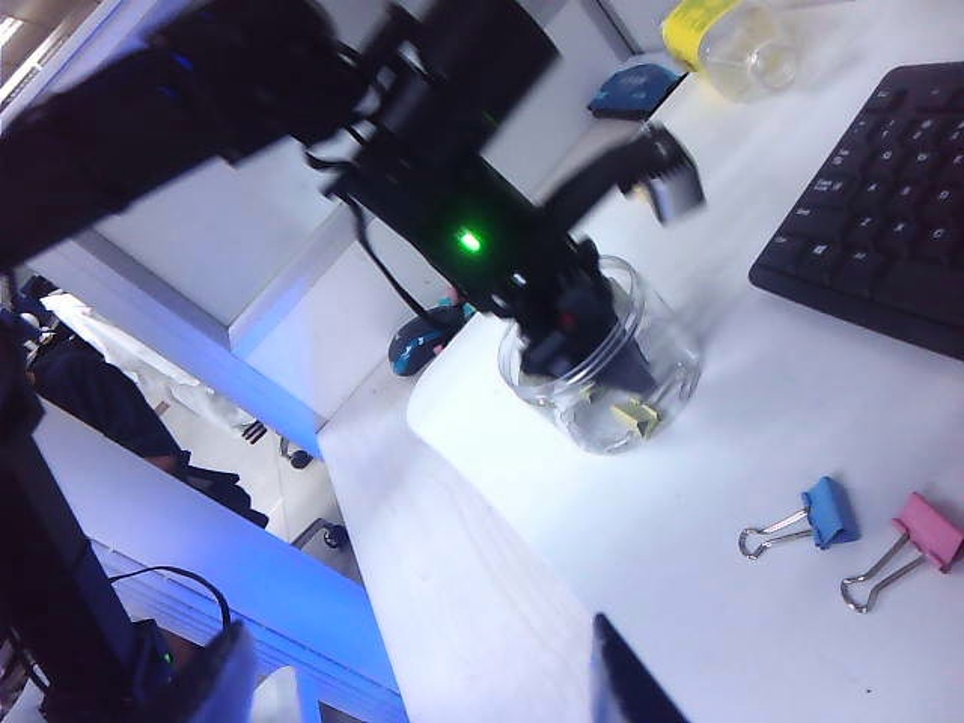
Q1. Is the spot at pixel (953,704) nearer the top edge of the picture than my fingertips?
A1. no

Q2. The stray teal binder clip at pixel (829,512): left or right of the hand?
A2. right

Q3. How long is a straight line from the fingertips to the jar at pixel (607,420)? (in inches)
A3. 11.5 in

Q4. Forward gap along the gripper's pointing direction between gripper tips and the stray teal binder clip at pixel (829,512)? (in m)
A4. 0.146 m

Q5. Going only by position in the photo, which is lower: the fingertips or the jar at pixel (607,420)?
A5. the fingertips

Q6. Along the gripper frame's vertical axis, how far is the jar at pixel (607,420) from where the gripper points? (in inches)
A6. down: 5.7 in

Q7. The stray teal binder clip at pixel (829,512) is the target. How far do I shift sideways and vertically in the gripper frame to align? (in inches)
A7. right: 5.6 in, down: 4.6 in

